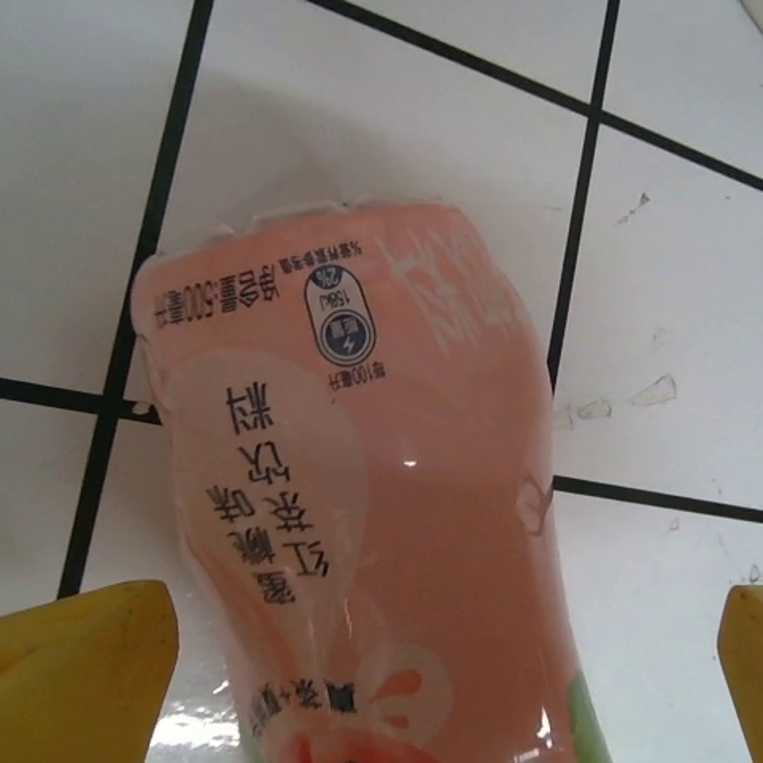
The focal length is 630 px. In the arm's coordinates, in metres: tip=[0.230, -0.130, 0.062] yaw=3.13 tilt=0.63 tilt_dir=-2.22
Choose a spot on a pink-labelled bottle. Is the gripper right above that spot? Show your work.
Pink-labelled bottle: at (364, 526)
Where the gripper would land: (448, 614)
Gap right in the picture: about -0.014 m
Gap up in the picture: about 0.016 m
Picture right, in the arm's axes = (cos(yaw), sin(yaw)) = (cos(3.13), sin(3.13)) = (-1.000, 0.012)
Picture up, in the arm's axes = (-sin(yaw), cos(yaw)) = (-0.012, -1.000)
Move = gap right * picture right + gap up * picture up = -0.014 * (-1.000, 0.012) + 0.016 * (-0.012, -1.000) = (0.014, -0.016) m
Target = tip + move = (0.230, -0.130) + (0.014, -0.016) = (0.244, -0.146) m
Distance to move = sqrt(0.014^2 + (-0.016)^2) = 0.021 m
Lined up (within 0.02 m)? 0.021 >= 0.02, so no
